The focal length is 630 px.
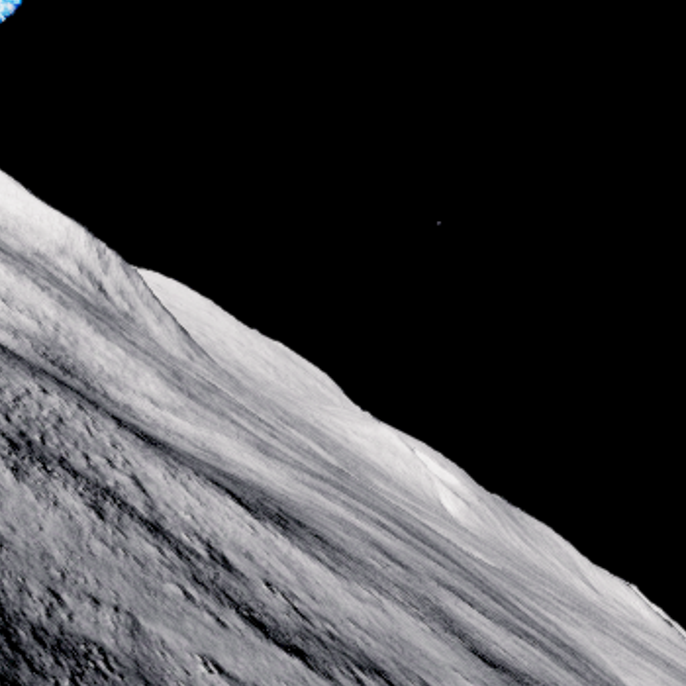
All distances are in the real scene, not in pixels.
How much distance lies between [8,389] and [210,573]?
16.4 m

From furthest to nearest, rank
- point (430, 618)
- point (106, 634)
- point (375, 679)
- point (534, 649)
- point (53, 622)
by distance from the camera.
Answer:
point (534, 649), point (430, 618), point (375, 679), point (106, 634), point (53, 622)

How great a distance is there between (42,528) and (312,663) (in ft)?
36.9

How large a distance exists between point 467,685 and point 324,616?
10342 mm

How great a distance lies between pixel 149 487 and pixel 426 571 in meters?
47.7

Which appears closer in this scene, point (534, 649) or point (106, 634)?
point (106, 634)

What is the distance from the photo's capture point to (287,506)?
64252 mm

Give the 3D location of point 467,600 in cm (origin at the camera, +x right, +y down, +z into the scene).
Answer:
(1275, 2652, 7230)

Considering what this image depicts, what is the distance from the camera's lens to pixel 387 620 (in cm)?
4047

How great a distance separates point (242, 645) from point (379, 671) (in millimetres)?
9555

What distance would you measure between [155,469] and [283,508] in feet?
73.6

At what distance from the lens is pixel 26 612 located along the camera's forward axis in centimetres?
1625

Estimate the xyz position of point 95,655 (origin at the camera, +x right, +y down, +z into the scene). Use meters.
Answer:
(-6.18, 7.51, 16.36)

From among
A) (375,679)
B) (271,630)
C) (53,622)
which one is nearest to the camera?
(53,622)

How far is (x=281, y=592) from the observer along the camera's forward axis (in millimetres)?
31830

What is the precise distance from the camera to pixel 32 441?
95.3 feet

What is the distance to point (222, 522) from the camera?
37.4m

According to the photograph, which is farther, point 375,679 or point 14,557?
point 375,679

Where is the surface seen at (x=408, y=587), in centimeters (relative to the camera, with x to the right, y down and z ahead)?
(521, 2005, 5723)

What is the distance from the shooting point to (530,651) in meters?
65.6

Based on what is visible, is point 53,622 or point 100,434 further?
point 100,434

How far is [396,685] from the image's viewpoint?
29.6 m

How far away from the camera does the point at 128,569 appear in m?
23.0
